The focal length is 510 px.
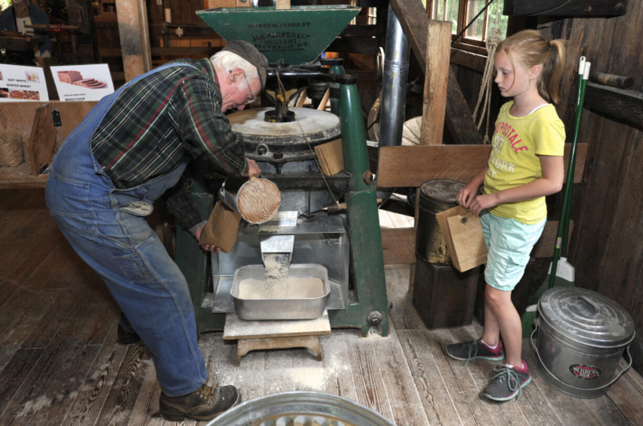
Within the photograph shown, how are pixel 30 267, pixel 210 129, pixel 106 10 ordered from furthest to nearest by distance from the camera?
pixel 106 10 > pixel 30 267 > pixel 210 129

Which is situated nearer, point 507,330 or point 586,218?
point 507,330

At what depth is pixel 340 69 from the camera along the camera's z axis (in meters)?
2.73

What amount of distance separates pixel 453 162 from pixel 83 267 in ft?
7.91

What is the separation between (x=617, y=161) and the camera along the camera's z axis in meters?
2.39

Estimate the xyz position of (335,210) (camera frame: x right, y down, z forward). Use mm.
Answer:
(67, -13, 2426)

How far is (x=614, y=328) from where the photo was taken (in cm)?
207

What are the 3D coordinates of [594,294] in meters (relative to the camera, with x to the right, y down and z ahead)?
(1.22, 0.36, 2.26)

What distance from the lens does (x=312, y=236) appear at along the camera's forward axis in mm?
2623

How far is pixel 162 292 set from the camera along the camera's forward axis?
183 cm

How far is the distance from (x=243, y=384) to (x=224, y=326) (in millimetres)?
283

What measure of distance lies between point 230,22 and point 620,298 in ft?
7.33

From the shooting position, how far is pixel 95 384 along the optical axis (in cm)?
227

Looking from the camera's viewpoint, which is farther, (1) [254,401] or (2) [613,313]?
(2) [613,313]

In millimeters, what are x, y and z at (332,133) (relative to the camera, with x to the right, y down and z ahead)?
(50, -371, 2375)

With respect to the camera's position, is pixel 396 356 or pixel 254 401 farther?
pixel 396 356

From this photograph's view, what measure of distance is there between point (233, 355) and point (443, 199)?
4.18ft

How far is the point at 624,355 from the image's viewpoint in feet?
7.91

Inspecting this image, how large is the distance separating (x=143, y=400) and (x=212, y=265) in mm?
722

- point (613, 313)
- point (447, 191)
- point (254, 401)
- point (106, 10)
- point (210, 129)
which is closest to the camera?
point (254, 401)

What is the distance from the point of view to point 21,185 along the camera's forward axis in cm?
246

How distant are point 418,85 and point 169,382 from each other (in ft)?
13.7

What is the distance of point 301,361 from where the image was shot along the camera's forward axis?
7.95 feet
